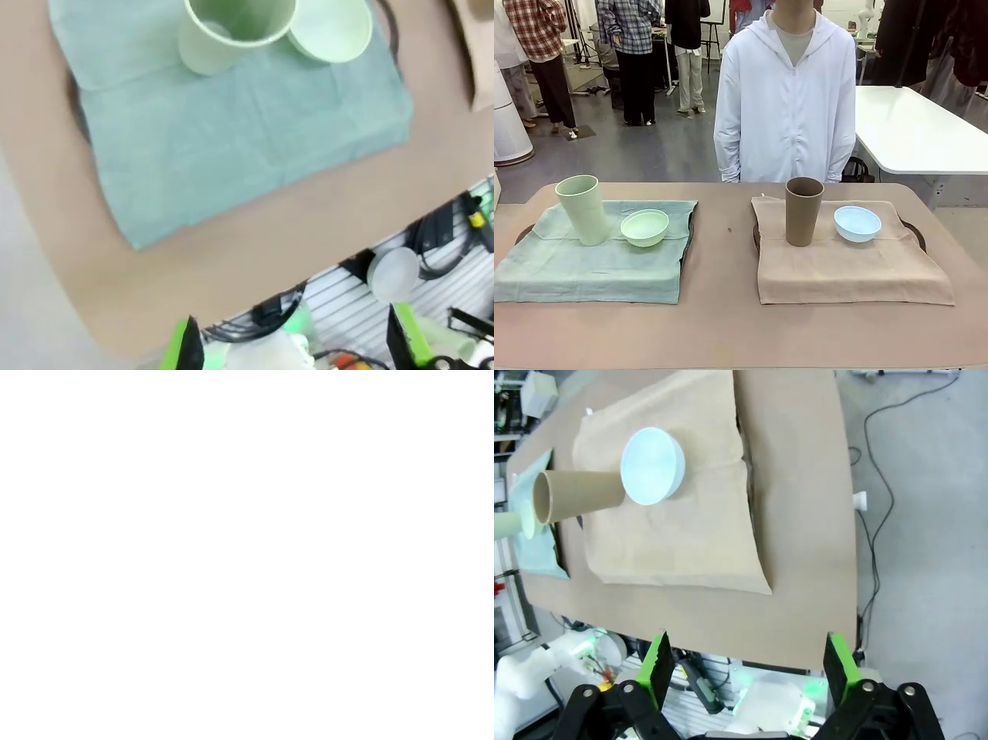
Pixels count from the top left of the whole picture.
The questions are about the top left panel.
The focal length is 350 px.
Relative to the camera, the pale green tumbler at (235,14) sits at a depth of 337 mm.
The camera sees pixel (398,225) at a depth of 491 mm.
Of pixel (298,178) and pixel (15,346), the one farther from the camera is pixel (15,346).
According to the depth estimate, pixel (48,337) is 880 mm from the camera.
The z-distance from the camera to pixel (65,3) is 313 mm.
